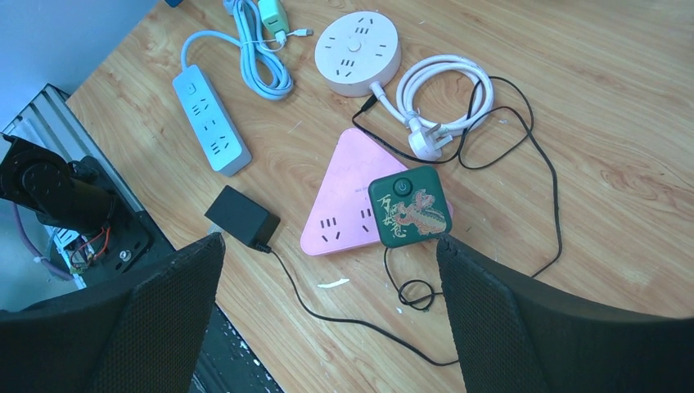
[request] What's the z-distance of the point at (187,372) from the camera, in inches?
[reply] ~4.5 in
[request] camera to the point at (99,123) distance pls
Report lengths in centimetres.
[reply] ~54.6 cm
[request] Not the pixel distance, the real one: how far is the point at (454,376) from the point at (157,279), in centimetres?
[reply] ~29.4 cm
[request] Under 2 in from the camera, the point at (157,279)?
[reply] no
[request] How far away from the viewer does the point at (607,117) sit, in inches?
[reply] ~13.2 in
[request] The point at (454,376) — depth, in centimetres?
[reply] ~30.9 cm
